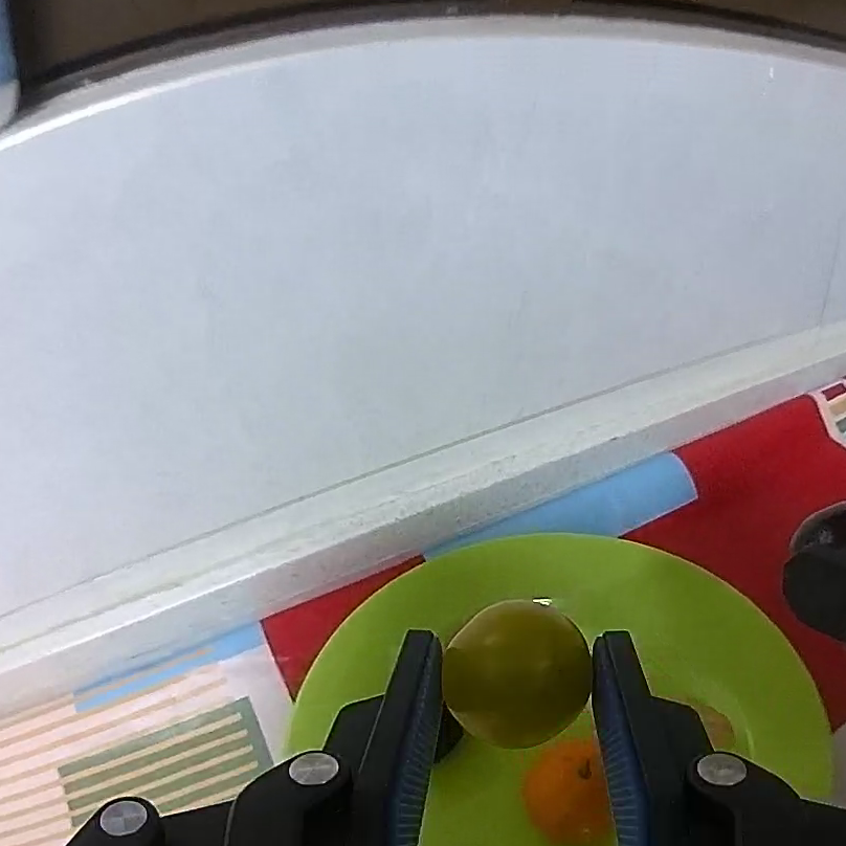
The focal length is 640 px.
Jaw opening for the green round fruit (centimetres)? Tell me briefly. About 2.7cm.
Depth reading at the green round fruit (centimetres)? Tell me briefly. Roughly 10.9cm.
